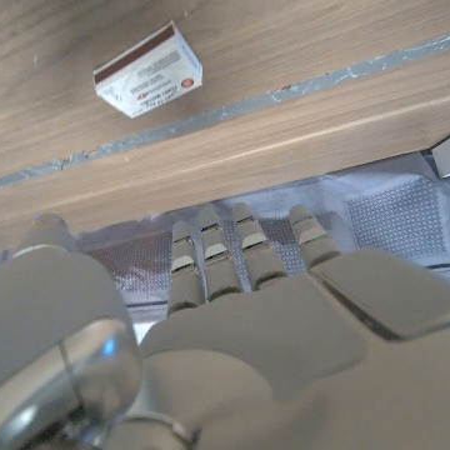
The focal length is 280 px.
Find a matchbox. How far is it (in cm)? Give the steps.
Position in the image: (149, 71)
Edges: (108, 103), (191, 50)
Size in pixels = √((191 - 108)² + (103 - 50)²) = 98 px
True size ≈ 5.7 cm
Depth = focal length · true size / size in pixels = 280 · 5.7 / 98 = 16.3 cm
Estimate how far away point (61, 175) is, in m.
0.29
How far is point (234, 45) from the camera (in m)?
0.16
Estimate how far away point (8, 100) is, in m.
0.17
